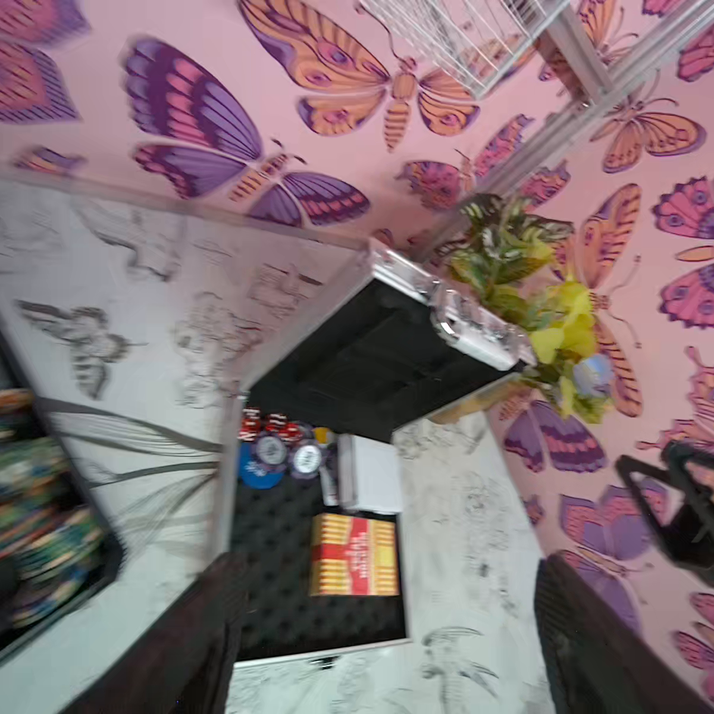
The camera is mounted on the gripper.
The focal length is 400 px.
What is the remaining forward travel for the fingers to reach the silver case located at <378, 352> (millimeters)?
265 mm
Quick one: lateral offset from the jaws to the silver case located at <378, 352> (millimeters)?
15 mm to the left
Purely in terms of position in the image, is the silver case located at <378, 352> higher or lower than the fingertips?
higher
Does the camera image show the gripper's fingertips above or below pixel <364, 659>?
above
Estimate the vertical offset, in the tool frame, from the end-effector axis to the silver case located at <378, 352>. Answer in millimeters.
80 mm down
